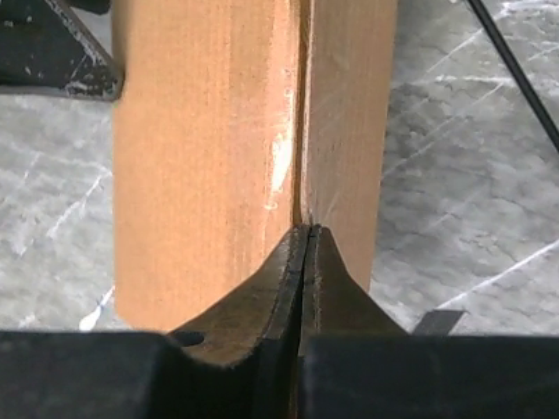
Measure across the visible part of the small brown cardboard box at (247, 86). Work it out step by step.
Real span ≈ 9.4 cm
Edge pixels: (126, 86), (387, 86)
Apparent span = 387 - 126 = 261 px
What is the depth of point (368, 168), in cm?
18.2
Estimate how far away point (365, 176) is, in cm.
18.1
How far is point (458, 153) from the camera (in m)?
0.259
